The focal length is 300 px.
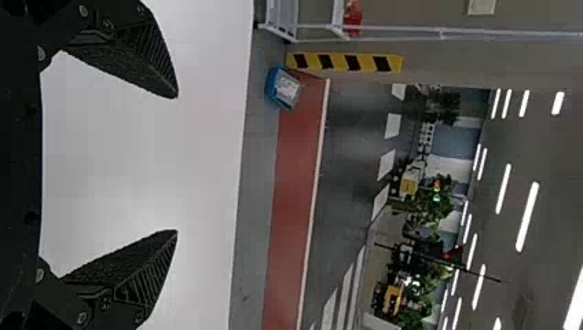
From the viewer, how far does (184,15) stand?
0.35 metres

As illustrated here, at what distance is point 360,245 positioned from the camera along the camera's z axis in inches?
238.92

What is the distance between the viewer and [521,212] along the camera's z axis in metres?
5.50

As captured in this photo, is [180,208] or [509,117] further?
[509,117]

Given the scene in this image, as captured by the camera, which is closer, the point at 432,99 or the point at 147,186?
the point at 147,186

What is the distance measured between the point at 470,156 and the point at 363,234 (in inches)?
351.41

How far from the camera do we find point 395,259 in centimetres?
919.1

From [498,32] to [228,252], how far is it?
154.2 cm

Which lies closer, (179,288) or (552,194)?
(179,288)

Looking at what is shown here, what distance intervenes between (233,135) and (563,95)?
617.1 centimetres

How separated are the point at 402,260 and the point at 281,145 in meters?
8.32

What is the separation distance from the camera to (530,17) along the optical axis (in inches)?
58.09

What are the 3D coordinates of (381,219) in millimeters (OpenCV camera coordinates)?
(2206, 1365, 7302)

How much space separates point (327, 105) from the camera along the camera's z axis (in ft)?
10.18

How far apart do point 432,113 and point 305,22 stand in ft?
41.62

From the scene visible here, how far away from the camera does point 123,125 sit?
315mm

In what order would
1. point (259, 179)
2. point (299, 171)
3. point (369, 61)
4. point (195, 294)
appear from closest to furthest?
point (195, 294)
point (369, 61)
point (259, 179)
point (299, 171)

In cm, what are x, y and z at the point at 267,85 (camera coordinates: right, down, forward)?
(-16.1, -51.9, 198.5)

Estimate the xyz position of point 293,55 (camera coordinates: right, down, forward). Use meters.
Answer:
(0.014, -0.764, 2.102)

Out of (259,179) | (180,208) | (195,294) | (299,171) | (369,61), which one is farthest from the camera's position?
(299,171)

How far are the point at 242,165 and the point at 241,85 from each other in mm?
1473

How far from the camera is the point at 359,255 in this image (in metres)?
6.03

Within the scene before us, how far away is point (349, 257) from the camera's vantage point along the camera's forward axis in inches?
208.77
